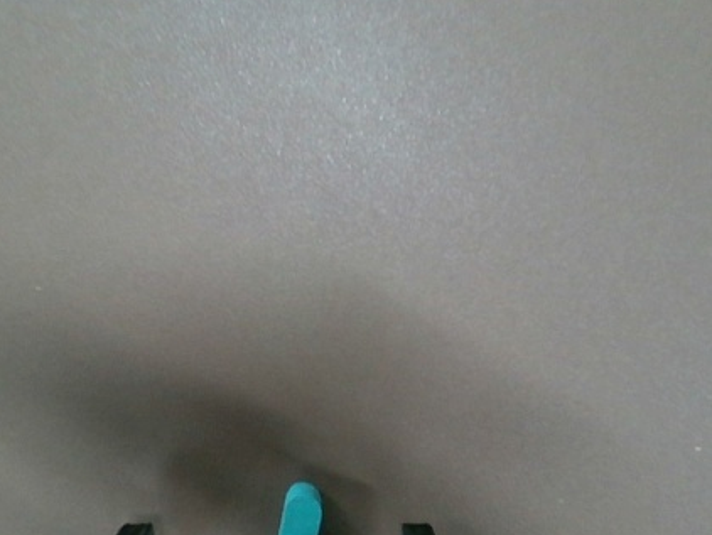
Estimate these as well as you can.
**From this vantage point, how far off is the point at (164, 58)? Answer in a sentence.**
The camera sees the point at (164, 58) at a depth of 15 cm.

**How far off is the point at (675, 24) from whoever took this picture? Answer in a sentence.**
From the lens, the point at (675, 24) is about 16 cm away.

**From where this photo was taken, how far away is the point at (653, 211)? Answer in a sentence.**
The depth of the point at (653, 211) is 16 cm.

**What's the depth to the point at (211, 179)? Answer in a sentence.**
Measured from the camera, the point at (211, 179) is 15 cm away.

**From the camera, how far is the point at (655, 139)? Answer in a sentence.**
The camera depth at the point at (655, 139) is 16 cm.

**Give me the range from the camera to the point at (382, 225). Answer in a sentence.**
The point at (382, 225) sits 16 cm from the camera.

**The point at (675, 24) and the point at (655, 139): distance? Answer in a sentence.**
The distance from the point at (675, 24) to the point at (655, 139) is 3 cm.

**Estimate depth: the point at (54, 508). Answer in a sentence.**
The distance between the lens and the point at (54, 508) is 15 cm.

